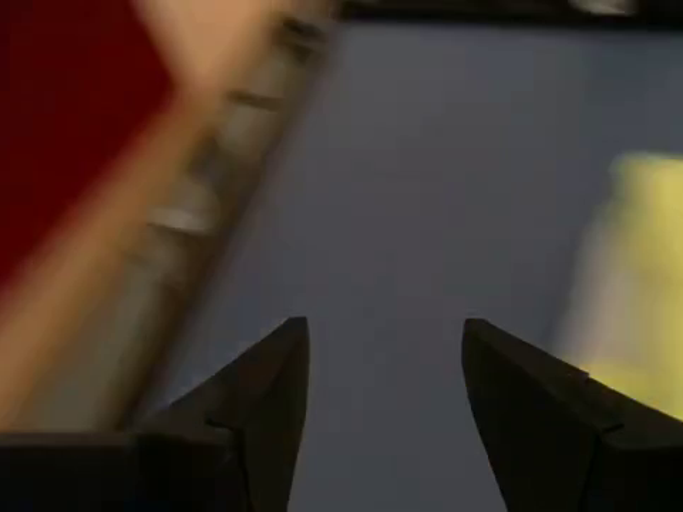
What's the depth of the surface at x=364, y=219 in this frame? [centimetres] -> 41.4cm.
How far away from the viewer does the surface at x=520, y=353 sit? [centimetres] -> 8.4cm.
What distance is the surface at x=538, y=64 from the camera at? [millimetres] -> 486mm.
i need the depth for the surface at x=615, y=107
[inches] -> 17.3in.
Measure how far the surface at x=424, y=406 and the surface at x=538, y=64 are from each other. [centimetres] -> 38.3cm.
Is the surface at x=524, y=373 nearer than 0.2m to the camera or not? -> Yes.
